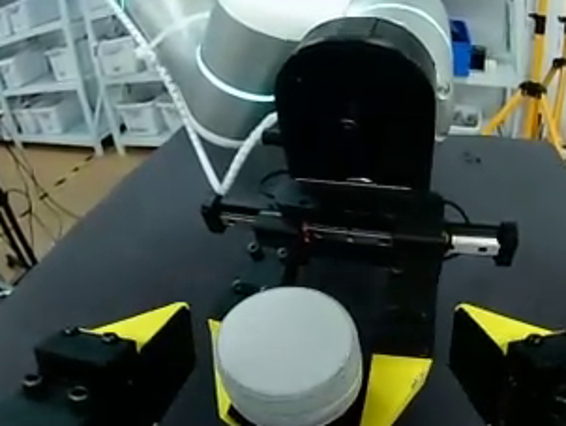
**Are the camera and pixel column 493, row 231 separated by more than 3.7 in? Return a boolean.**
True

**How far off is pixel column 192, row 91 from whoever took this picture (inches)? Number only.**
13.9

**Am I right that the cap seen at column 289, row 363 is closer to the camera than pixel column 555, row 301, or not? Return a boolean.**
True

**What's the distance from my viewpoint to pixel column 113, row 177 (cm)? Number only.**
218.3

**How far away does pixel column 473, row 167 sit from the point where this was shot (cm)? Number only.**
51.4

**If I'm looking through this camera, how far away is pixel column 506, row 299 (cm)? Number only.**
32.4

